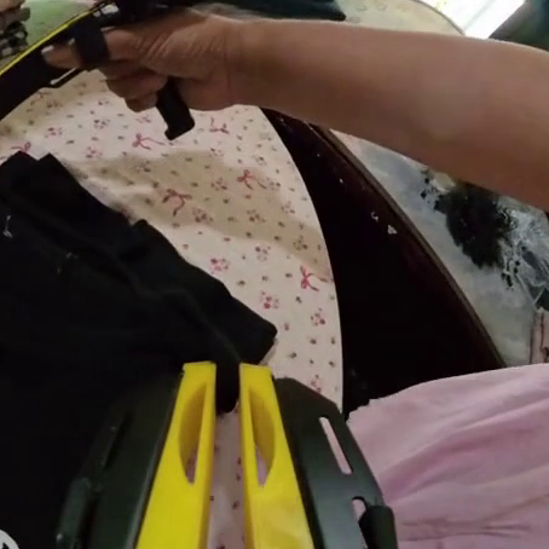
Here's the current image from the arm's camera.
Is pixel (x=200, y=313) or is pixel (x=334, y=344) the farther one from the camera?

pixel (x=334, y=344)

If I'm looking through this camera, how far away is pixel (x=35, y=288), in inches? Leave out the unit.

6.8

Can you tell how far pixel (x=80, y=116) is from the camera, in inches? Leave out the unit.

10.8

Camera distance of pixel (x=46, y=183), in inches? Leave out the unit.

8.5

